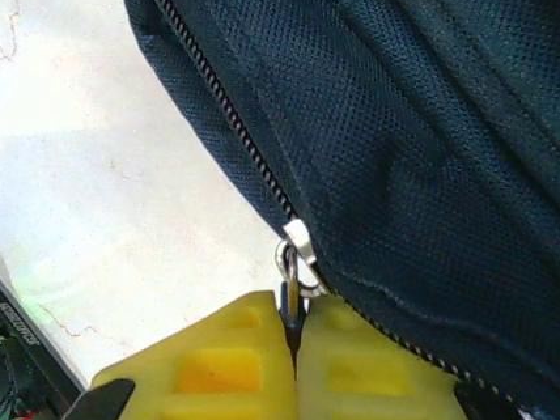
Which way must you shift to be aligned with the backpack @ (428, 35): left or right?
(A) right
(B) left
(A) right
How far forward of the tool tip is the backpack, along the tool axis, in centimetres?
1.6 centimeters
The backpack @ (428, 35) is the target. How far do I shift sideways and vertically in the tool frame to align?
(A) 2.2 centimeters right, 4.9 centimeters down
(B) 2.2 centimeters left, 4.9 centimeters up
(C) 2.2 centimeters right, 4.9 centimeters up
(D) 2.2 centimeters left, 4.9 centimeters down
(C) 2.2 centimeters right, 4.9 centimeters up
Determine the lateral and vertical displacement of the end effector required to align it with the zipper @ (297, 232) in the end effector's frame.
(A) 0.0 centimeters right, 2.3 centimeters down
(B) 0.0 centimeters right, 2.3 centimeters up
(B) 0.0 centimeters right, 2.3 centimeters up
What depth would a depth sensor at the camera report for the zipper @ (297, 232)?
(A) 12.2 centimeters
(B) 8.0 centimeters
(B) 8.0 centimeters
